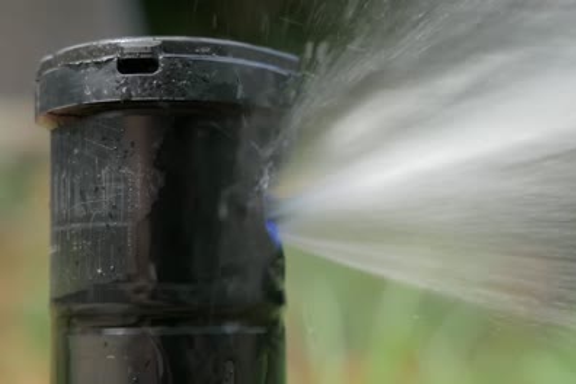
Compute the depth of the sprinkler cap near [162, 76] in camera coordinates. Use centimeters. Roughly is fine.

Close to 20 centimeters.

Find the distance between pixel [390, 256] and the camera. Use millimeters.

It's roughly 242 millimeters from the lens.

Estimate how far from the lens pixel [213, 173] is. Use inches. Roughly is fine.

It's about 8 inches away.

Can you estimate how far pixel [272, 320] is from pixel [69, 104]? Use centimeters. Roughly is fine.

About 5 centimeters, straight-line.

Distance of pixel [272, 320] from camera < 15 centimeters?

no

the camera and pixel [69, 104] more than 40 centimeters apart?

no

